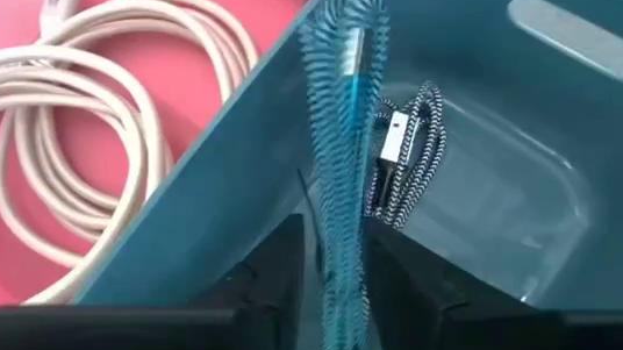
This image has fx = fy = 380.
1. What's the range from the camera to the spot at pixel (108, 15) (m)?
0.205 m.
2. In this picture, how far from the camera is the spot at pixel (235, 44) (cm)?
The spot at pixel (235, 44) sits about 20.3 cm away.
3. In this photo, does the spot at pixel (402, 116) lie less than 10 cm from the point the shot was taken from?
no
